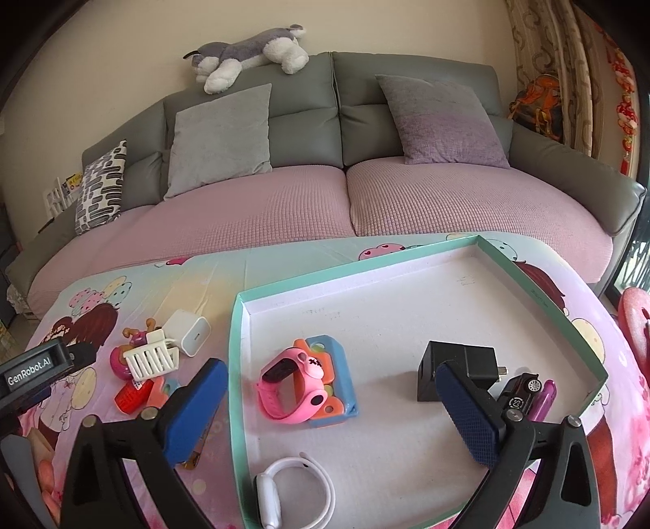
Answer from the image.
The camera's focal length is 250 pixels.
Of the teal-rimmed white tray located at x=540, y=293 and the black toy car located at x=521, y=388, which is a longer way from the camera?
the teal-rimmed white tray
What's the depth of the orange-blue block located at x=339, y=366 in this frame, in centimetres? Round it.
about 18 centimetres
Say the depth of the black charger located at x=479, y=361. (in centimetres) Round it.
about 14 centimetres
